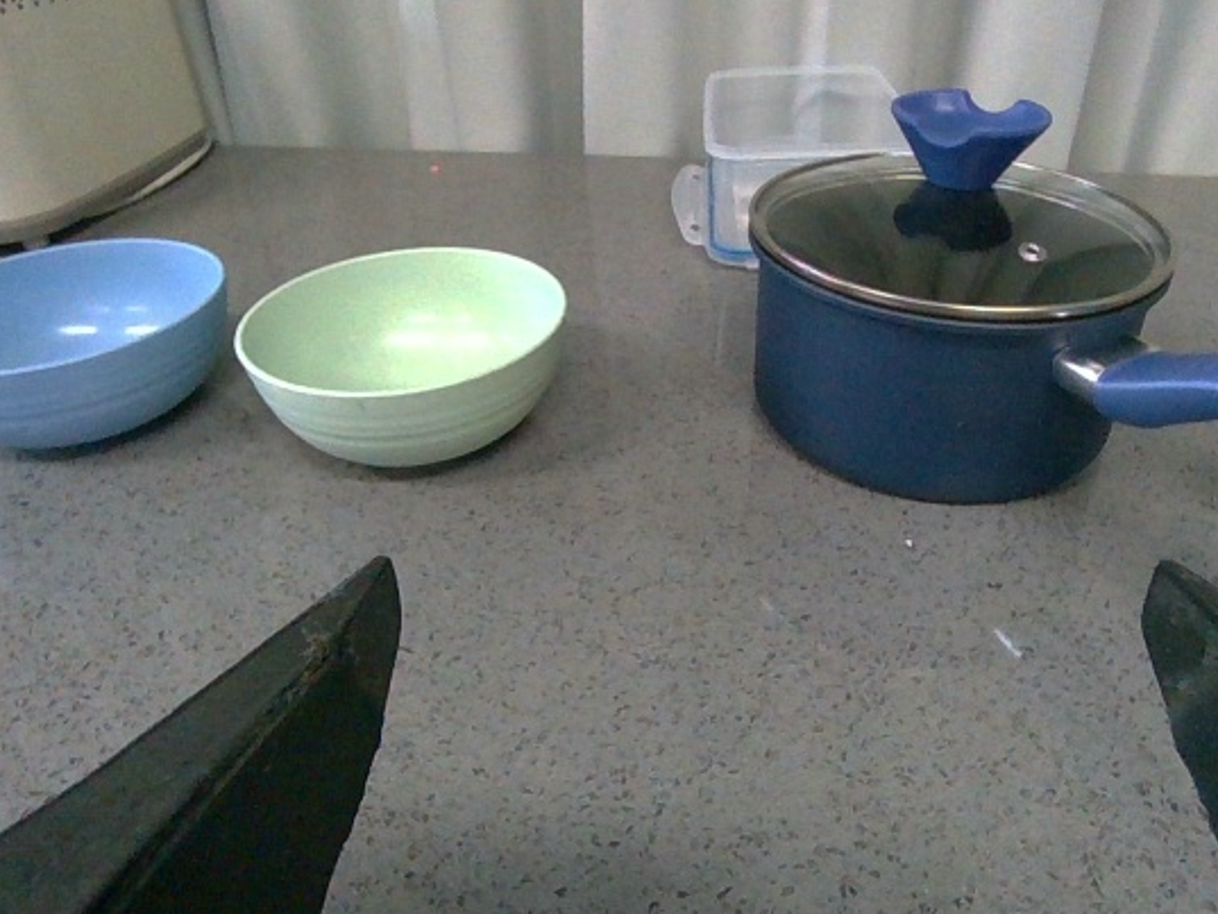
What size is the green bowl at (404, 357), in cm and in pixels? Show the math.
True size ≈ 12.1 cm
Edges: (239, 357), (556, 357)
Size in the image = 556 - 239 = 317 px
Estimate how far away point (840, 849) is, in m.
0.230
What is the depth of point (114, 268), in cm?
43.9
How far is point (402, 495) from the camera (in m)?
0.356
